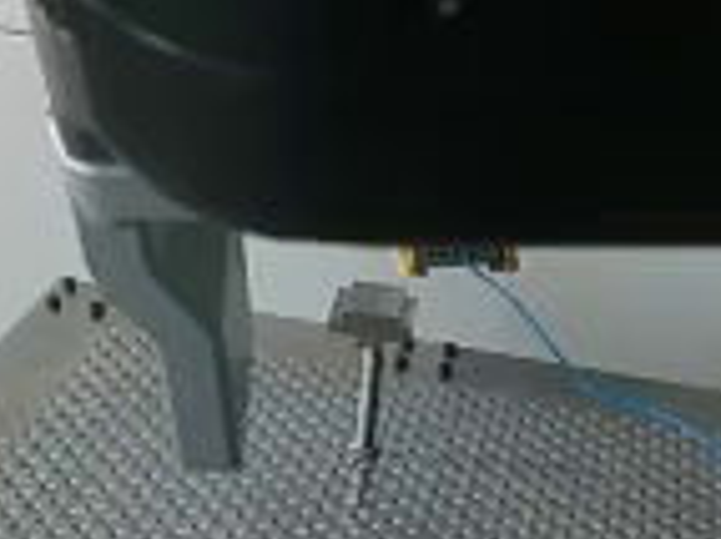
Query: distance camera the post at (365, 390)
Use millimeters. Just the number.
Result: 891
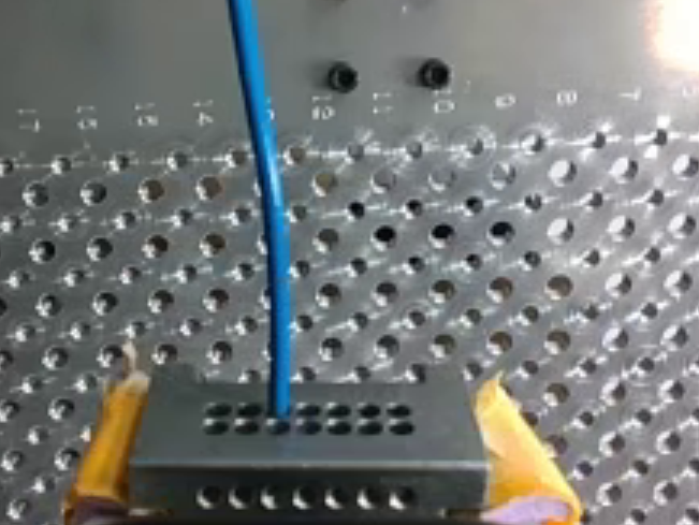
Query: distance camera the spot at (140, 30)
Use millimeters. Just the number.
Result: 318
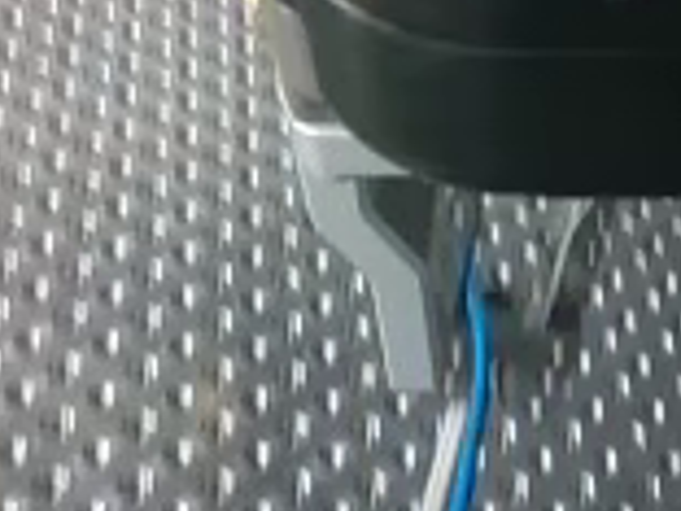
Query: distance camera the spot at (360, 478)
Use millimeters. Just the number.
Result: 363
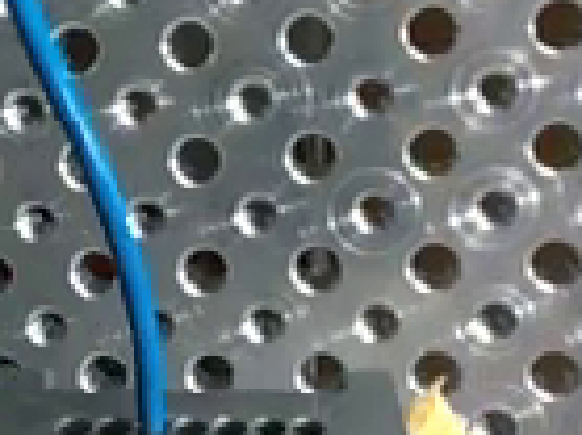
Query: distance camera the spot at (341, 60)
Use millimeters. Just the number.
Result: 213
